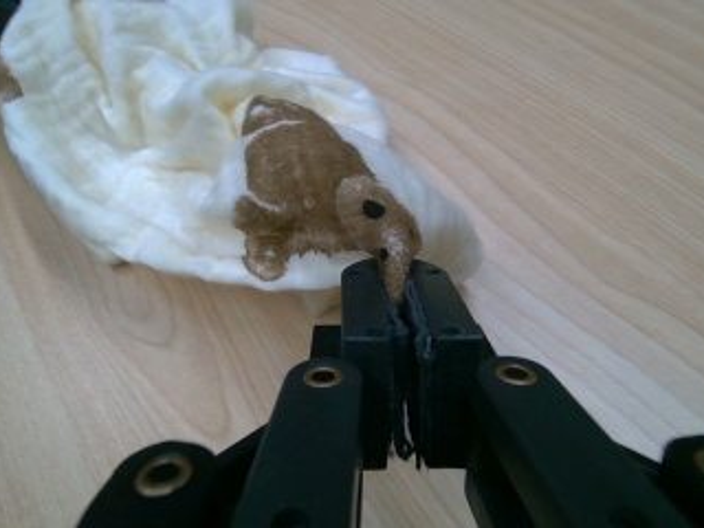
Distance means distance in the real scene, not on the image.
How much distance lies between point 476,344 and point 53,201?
142 millimetres

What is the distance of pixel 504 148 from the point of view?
18.8 centimetres

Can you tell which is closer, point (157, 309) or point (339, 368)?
point (339, 368)

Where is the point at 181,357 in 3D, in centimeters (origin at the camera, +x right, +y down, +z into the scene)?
(-5.4, 3.0, 15.2)

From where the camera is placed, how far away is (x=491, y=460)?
69 mm

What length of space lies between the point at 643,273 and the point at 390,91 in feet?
0.407

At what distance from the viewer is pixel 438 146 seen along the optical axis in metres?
0.192

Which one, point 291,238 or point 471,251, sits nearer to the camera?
point 291,238

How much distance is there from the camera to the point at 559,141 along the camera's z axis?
188 millimetres

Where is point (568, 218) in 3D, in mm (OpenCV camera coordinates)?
(77, -16, 169)

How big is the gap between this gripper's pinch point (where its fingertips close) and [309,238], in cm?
2.2

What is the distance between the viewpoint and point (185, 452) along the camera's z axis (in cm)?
5.9

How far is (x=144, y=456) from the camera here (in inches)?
2.31

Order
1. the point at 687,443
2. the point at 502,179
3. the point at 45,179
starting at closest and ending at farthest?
1. the point at 687,443
2. the point at 45,179
3. the point at 502,179

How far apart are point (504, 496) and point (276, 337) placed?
0.099m

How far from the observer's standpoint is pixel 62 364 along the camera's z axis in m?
0.154

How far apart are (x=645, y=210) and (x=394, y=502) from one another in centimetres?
13.1

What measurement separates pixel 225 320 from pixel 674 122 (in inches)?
7.41

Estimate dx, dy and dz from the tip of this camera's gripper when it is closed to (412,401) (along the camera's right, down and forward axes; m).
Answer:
(0.002, 0.017, -0.031)

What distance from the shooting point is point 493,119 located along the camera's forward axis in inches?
7.76

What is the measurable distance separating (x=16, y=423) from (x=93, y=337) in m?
0.032

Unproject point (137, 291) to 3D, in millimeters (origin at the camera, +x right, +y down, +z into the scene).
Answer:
(-75, 10, 166)

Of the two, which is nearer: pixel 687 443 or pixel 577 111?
pixel 687 443

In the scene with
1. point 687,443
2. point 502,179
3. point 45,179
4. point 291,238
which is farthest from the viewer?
point 502,179

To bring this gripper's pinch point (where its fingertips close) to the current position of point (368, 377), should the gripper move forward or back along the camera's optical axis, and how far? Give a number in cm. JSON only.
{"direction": "back", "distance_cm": 3.7}

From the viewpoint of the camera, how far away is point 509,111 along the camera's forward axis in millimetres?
199

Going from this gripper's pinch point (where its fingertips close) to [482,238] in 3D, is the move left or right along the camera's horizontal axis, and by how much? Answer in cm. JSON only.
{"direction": "right", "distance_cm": 3.8}
